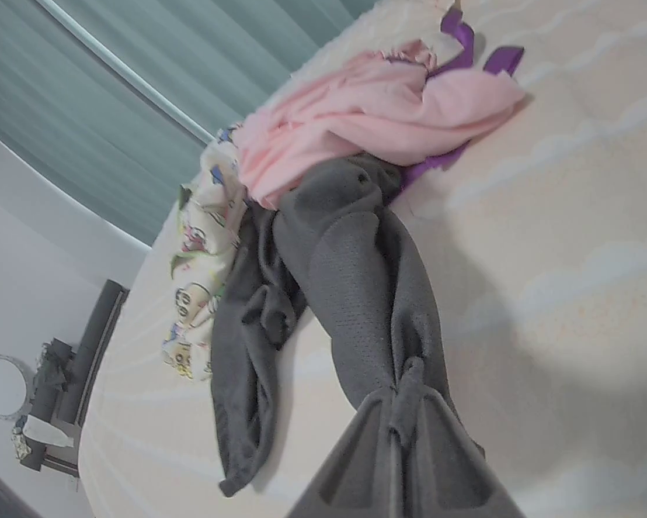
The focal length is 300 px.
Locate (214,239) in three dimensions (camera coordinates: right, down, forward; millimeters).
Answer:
(-94, -16, 261)

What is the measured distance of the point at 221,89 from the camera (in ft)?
4.87

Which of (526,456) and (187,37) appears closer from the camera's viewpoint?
(526,456)

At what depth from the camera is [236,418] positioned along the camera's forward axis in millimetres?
220

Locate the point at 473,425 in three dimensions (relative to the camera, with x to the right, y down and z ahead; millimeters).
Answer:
(58, 70, 106)

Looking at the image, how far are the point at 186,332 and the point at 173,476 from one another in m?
0.17

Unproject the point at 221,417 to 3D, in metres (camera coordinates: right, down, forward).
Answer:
(-0.087, 0.128, 0.236)

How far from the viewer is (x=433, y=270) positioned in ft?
0.52

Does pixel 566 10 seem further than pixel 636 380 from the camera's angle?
Yes

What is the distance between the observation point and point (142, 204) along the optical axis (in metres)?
2.37

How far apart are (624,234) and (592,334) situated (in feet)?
0.15

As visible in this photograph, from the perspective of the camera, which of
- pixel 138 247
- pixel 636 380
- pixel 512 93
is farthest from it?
pixel 138 247

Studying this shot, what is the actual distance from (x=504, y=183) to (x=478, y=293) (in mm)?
66

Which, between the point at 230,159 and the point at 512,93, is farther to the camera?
the point at 230,159

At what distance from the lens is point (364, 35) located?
0.55 meters

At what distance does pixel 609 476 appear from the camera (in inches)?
2.31

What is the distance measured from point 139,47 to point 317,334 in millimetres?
1873

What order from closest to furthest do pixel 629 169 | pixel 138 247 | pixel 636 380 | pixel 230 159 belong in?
pixel 636 380, pixel 629 169, pixel 230 159, pixel 138 247

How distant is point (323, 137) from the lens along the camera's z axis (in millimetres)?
195

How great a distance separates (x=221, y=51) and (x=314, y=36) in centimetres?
48.0

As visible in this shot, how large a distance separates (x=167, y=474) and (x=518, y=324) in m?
0.40

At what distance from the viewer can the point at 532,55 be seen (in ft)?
0.54

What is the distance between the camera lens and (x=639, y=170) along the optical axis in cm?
8.6
